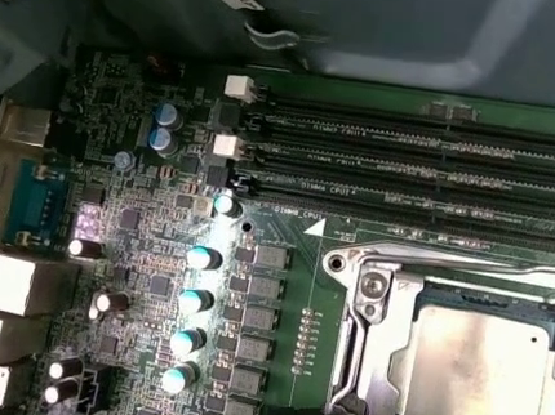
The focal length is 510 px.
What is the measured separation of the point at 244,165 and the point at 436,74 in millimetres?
70

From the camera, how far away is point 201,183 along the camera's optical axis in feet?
0.592

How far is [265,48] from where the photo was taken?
0.167 metres

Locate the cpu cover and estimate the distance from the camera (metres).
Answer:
(382, 331), 0.160 metres

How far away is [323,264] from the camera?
0.559 ft

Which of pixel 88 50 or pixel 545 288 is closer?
pixel 545 288

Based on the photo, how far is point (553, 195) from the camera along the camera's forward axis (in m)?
0.164

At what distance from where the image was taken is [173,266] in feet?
0.584

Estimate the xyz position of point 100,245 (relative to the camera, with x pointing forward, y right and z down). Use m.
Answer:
(0.182, -0.064, 0.014)

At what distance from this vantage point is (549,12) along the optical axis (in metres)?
0.121

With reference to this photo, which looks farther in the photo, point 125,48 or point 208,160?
point 125,48

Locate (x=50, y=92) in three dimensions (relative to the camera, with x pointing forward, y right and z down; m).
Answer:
(0.186, -0.084, -0.043)

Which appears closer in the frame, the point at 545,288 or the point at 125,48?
the point at 545,288

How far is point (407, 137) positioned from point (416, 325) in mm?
61

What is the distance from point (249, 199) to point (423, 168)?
59mm

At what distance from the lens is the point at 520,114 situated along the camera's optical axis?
0.554 feet

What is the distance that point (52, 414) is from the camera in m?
0.177

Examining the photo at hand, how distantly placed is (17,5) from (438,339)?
149mm
